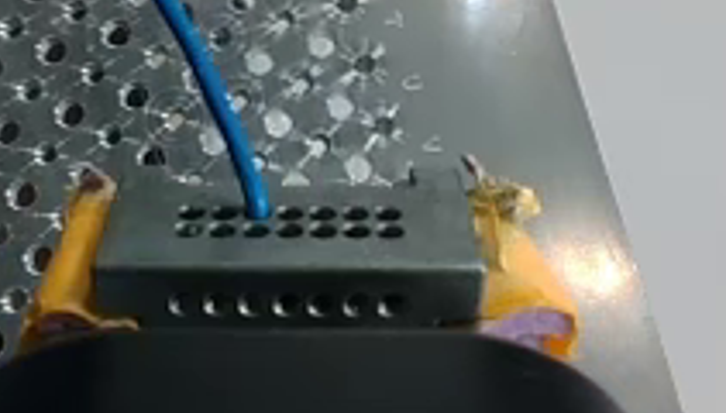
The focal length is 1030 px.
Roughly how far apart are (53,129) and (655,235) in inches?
7.66

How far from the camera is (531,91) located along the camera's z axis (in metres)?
0.33

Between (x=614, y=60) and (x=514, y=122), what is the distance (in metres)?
0.04

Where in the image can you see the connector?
(283, 280)

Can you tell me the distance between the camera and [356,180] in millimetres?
324

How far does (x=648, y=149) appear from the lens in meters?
0.34

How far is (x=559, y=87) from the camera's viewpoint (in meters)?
0.33

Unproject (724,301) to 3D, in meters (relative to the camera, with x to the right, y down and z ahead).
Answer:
(0.116, 0.030, 0.346)

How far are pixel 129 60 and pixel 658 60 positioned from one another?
0.17 metres

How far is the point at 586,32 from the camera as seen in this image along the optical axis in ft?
1.11

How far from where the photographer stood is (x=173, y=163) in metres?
0.32

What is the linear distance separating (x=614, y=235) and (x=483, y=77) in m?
0.06

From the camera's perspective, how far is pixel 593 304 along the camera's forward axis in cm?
32.9

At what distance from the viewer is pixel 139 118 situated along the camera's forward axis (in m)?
0.32

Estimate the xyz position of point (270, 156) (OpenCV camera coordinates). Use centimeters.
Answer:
(-2.9, -1.6, 32.1)
